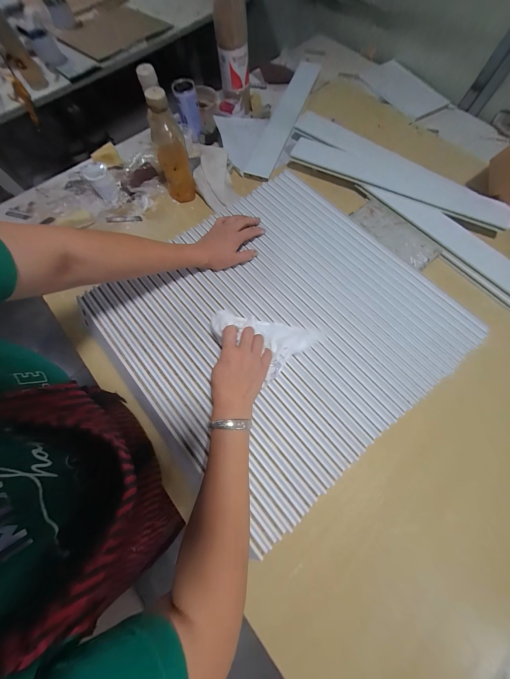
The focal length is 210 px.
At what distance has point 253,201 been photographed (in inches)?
20.18

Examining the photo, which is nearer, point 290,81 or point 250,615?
point 250,615

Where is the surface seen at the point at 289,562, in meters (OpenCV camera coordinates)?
(0.059, 0.382, 0.366)

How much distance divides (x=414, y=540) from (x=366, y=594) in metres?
0.118

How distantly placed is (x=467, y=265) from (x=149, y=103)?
2.525 ft

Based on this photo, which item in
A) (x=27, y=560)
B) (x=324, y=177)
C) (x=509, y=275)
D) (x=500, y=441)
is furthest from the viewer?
(x=324, y=177)

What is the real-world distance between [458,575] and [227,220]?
2.494 feet

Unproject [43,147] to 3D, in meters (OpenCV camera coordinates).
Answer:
(-1.013, -0.921, 1.027)

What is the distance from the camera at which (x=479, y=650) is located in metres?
0.327

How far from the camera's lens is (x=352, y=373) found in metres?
0.392

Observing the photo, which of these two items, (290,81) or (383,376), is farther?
(290,81)

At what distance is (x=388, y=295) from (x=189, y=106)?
30.78 inches

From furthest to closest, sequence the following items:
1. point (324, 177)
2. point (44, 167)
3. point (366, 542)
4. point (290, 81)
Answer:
point (44, 167)
point (290, 81)
point (324, 177)
point (366, 542)

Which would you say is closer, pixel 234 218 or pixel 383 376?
pixel 383 376

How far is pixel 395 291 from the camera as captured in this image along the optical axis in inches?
17.20

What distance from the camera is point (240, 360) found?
12.39 inches

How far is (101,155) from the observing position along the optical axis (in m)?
0.659

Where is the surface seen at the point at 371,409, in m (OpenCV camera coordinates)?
(0.204, 0.123, 0.373)

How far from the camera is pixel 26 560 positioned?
0.136 meters

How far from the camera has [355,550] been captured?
367 mm

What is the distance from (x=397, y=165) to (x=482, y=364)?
54.4cm

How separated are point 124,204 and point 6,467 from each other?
0.696 m

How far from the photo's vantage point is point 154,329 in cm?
42.5
